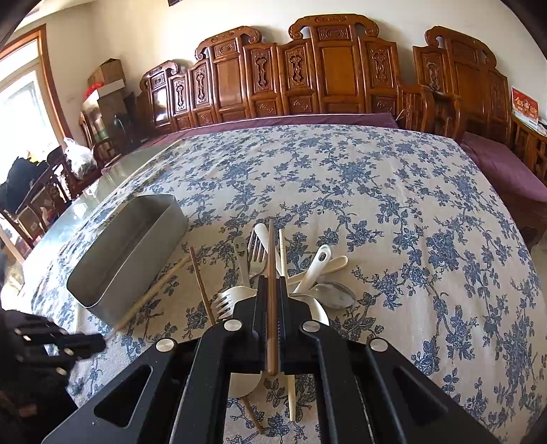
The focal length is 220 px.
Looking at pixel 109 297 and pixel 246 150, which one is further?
pixel 246 150

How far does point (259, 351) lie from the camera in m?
0.067

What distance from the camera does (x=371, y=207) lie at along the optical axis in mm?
285

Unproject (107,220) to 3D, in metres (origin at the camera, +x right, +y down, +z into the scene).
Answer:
(-0.393, -0.008, 0.403)

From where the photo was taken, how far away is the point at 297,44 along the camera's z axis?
3.128ft

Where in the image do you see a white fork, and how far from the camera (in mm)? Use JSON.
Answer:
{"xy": [238, 293], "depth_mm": 191}

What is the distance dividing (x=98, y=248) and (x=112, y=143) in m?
1.757

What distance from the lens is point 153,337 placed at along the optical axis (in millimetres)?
187

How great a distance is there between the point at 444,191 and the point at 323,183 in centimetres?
21.8

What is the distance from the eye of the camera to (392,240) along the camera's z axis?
23.4 centimetres

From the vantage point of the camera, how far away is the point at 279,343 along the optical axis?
0.240 feet

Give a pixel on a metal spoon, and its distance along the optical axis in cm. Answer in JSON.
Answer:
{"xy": [337, 295], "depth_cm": 19.3}

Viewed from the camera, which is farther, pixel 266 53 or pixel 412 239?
pixel 266 53

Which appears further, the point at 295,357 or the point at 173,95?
the point at 173,95

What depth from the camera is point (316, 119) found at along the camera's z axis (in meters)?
1.005

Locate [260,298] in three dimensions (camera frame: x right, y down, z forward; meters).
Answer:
(-0.006, 0.035, 0.096)

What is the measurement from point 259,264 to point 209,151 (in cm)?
44.7

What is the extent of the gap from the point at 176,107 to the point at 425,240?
1.820m

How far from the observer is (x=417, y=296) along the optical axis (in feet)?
0.568

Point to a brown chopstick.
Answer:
[271,259]

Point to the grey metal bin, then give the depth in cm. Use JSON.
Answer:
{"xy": [132, 253], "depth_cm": 21.6}
